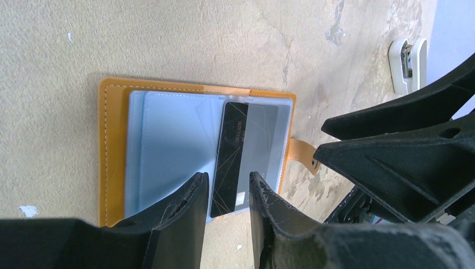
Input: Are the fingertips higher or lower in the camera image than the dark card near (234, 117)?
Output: lower
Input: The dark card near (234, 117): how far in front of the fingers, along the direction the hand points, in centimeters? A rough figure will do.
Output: 4
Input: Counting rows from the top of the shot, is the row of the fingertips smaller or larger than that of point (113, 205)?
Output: smaller
